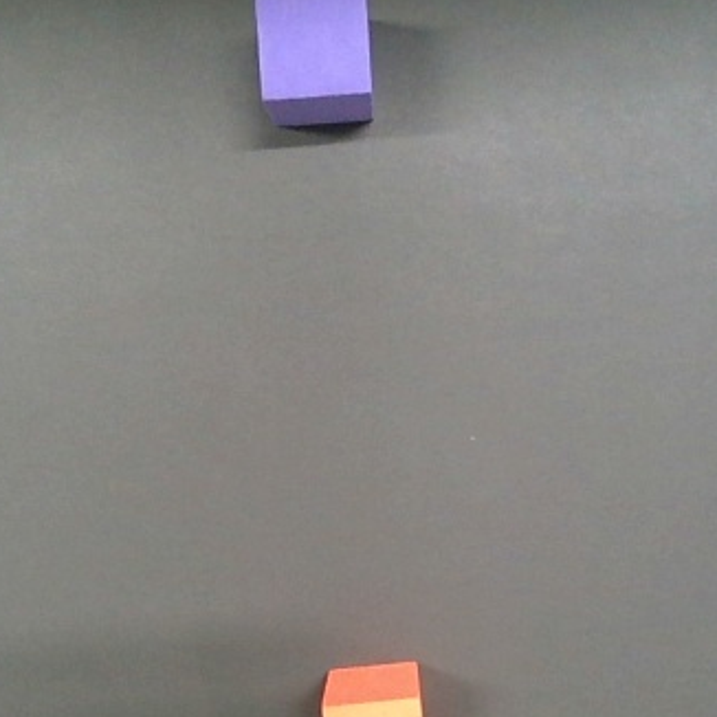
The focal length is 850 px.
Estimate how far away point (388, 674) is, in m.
0.566
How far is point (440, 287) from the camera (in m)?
0.538
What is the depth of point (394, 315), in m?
0.542
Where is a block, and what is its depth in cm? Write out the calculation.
Location: (315, 29)
Edges: (260, 57), (368, 49)
Span in pixels = sqrt((368 - 260)^2 + (57 - 49)^2) = 108 px
Physical span: about 5.9 cm
Depth = focal length * physical span / span in pixels = 850 * 5.9 / 108 = 46.4 cm
